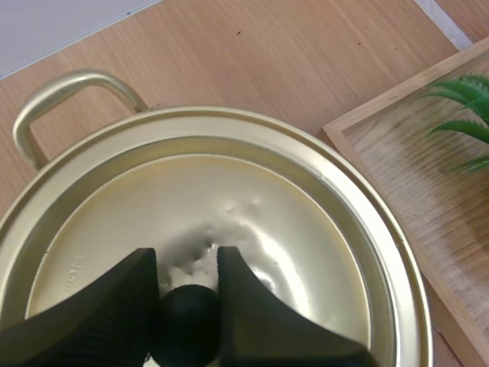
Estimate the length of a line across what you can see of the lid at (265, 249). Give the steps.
True span ≈ 16.1 cm
Opposite edges: (8, 212), (417, 271)
Apparent span = √((417 − 8)² + (271 − 212)²) = 413 px
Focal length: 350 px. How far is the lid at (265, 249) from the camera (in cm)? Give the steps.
Depth = focal length × true span / apparent span = 350 × 16.1 / 413 = 13.6 cm
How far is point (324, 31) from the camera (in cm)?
24.5
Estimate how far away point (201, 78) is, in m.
0.24
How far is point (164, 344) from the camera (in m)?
0.11
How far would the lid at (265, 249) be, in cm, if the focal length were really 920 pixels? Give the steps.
Depth = focal length × true span / apparent span = 920 × 16.1 / 413 = 35.9 cm
